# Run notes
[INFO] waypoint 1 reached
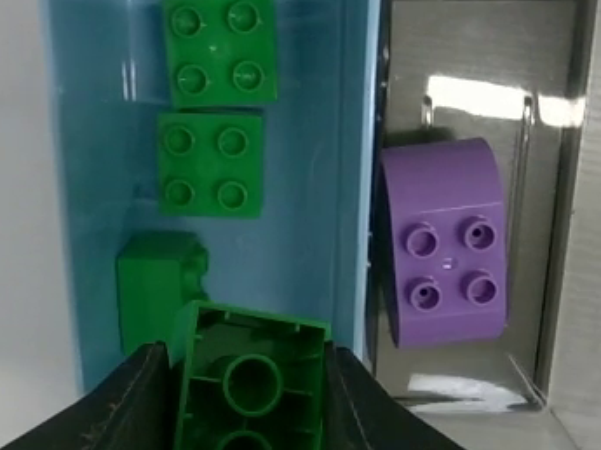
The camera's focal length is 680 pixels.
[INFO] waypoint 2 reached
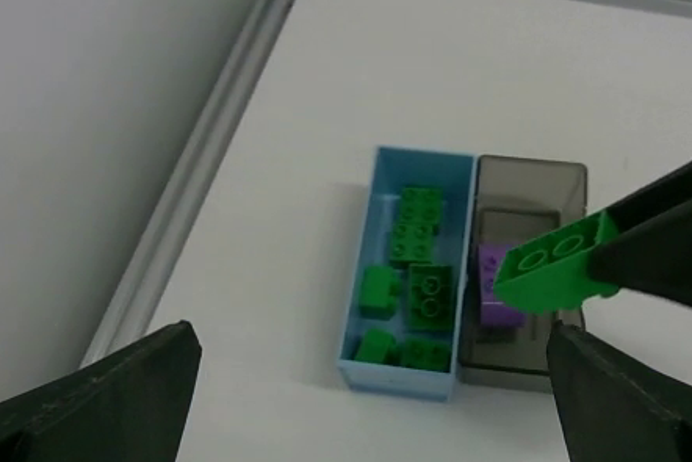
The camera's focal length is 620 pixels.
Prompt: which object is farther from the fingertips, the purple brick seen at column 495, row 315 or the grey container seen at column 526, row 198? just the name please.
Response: the grey container

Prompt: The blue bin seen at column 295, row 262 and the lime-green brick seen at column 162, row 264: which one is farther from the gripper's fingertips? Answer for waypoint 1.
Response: the blue bin

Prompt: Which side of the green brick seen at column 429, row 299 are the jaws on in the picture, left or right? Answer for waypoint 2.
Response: left

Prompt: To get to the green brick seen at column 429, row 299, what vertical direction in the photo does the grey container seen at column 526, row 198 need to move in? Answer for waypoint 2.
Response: down

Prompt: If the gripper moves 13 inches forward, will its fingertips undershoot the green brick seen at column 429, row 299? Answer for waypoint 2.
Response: nope

